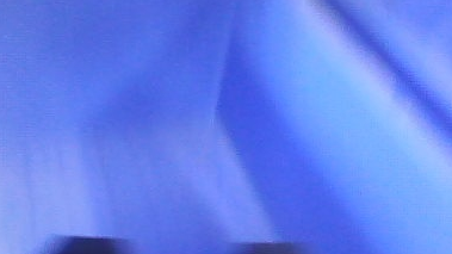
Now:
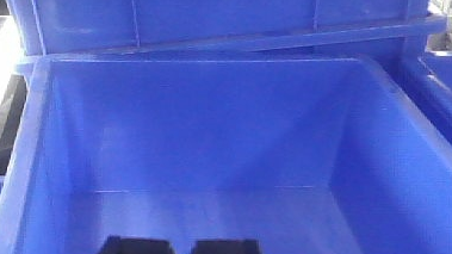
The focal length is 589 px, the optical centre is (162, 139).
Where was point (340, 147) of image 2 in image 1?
[227, 67]
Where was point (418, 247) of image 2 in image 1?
[328, 192]
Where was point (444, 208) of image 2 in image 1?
[362, 141]
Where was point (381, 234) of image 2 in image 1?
[280, 175]
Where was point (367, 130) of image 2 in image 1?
[259, 43]
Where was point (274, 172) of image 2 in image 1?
[149, 104]
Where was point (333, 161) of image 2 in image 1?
[219, 86]
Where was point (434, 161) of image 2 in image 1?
[348, 79]
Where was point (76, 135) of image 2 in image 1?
out of view
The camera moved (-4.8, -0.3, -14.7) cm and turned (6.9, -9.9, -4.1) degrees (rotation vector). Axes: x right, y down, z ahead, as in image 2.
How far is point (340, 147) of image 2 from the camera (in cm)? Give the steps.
Same point in image 1: (227, 67)
Lens distortion: small
Without the rotation = (227, 67) rotated by (-6.9, 9.9, 4.1) degrees = (335, 146)
Shift in x = 335 - 340 = -5 px, too small to triangulate
Estimated depth ~ 65.7 cm
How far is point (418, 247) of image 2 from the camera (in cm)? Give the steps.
Same point in image 1: (328, 192)
Lens distortion: small
Without the rotation = (328, 192) rotated by (-6.9, 9.9, 4.1) degrees = (442, 288)
Shift in y = 288 - 247 = 41 px
Pixels from centre = 288 - 139 = 149 px
Depth = (focal length * move down - pixels from centre * move ahead) / shift = (589 * (-0.3) - 149 * (-14.7)) / 41 = (-176.7 - (-2190.3)) / 41 = 2013.6 / 41 = 49.1 cm
